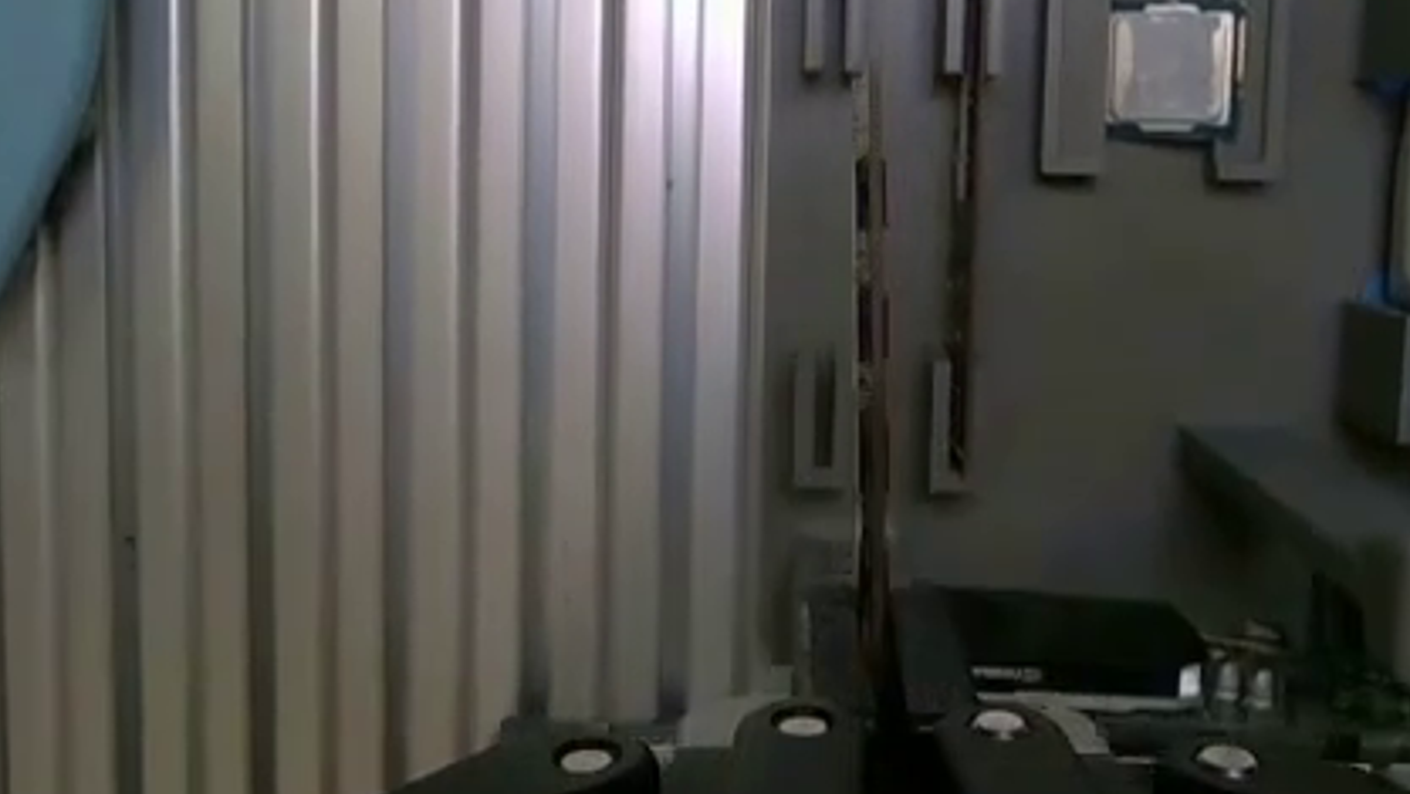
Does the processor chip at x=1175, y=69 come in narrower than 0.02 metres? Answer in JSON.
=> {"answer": false}
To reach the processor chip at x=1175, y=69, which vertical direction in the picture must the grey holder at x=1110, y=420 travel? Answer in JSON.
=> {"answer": "up"}
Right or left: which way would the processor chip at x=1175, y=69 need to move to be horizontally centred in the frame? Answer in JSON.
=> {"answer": "left"}
